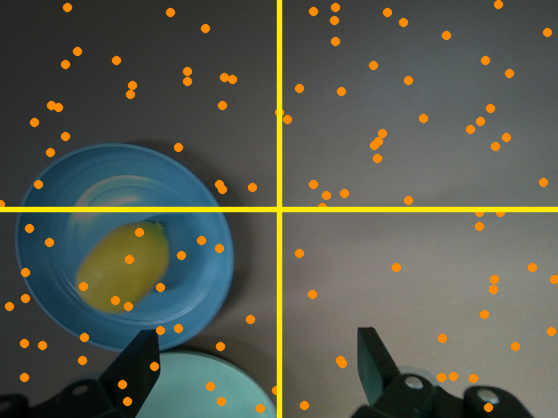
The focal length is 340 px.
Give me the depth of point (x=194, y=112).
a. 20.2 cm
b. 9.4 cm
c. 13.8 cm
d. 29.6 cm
d.
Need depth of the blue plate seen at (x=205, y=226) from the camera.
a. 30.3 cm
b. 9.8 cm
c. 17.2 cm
a.
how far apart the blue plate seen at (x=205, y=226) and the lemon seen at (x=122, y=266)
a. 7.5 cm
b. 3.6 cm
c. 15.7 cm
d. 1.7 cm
a.
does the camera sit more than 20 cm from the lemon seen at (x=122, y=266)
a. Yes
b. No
a.
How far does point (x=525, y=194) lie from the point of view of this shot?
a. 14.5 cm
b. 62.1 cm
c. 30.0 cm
c.
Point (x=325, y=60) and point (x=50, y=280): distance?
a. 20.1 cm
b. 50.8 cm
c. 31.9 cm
c.
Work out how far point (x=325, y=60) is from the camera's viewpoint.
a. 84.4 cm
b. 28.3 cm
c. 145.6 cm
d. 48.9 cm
b.
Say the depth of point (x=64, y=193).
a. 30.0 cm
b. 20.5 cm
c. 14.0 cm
a.
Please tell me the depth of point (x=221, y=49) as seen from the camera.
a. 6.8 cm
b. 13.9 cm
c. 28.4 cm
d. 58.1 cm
c.
